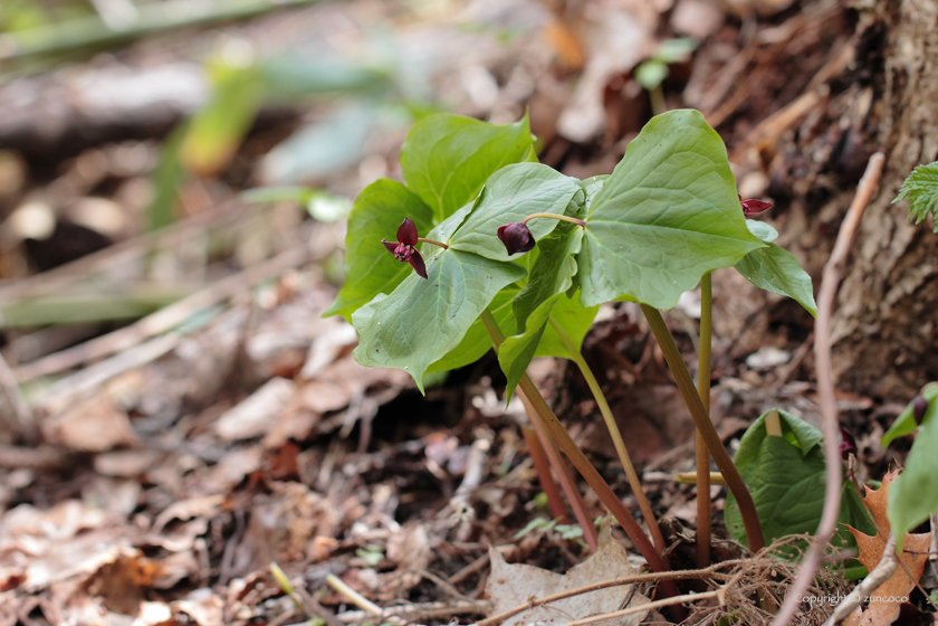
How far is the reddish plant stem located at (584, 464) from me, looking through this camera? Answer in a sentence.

The distance between the camera and the reddish plant stem located at (584, 464) comes out to 36.7 cm.

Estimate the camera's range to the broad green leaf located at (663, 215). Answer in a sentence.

The broad green leaf located at (663, 215) has a depth from the camera of 31.8 cm.

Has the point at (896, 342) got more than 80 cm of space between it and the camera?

nope

